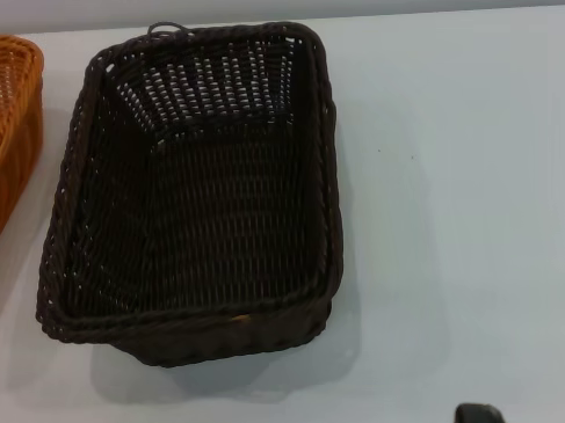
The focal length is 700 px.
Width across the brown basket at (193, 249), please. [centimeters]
20.1 cm

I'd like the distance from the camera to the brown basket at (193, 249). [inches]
23.0 in

